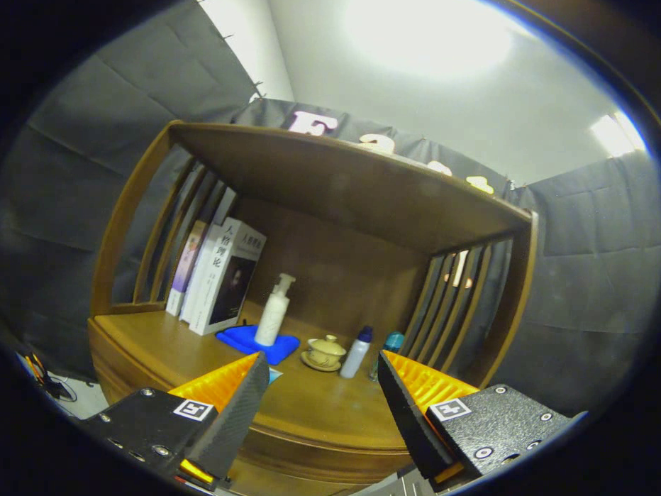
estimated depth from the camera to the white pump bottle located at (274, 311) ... 449 mm
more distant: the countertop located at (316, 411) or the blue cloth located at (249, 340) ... The blue cloth
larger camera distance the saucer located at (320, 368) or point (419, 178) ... The saucer located at (320, 368)
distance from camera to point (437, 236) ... 439 mm
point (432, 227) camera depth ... 406 mm
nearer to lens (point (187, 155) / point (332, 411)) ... Point (332, 411)
